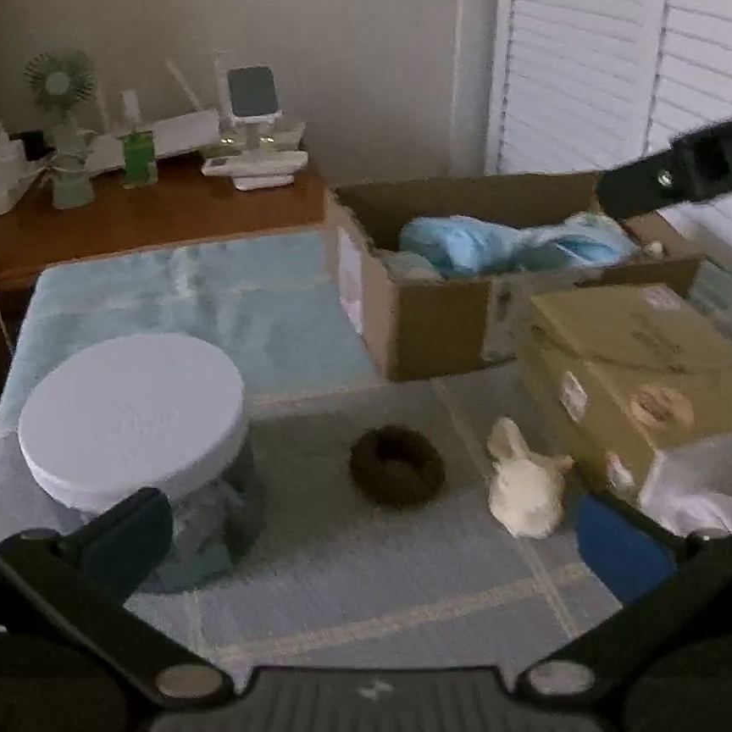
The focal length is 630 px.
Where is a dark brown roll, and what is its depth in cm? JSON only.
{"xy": [393, 463], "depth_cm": 30.7}
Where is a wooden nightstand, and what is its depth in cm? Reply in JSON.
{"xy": [186, 206], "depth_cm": 73.2}
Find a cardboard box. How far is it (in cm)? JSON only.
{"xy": [459, 324], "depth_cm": 35.2}
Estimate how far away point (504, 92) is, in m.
0.984
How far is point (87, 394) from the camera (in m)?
0.246
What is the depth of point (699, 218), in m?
0.548
